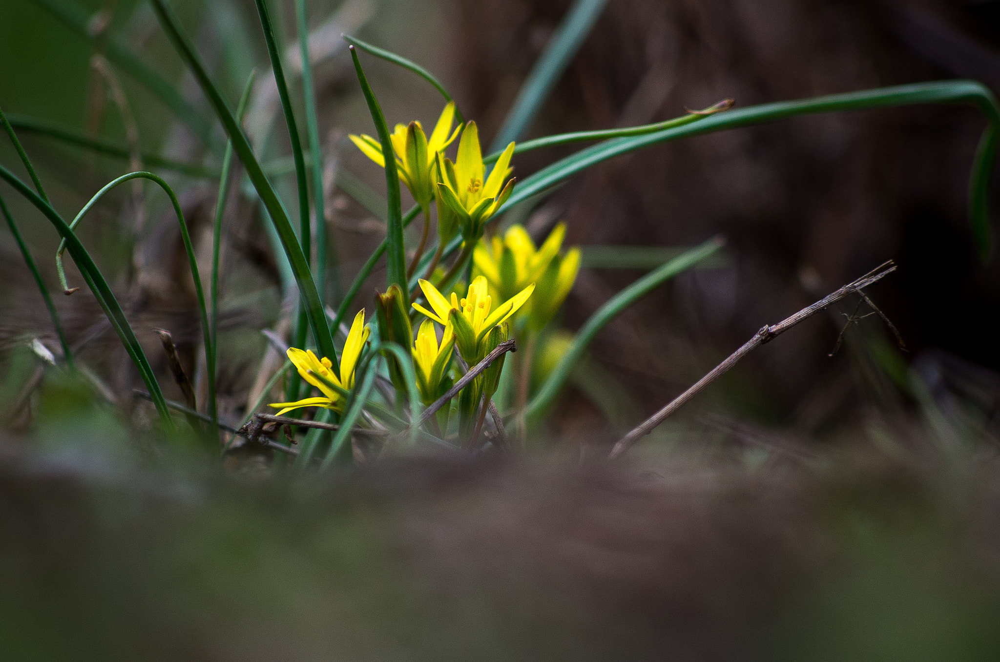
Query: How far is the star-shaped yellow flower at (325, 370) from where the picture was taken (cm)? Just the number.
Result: 13.8
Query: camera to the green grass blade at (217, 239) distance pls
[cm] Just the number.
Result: 15.8
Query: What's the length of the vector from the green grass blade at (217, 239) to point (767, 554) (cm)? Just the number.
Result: 13.0
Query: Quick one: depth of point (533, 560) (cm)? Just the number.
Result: 9.8
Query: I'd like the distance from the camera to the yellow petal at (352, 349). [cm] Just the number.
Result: 13.8
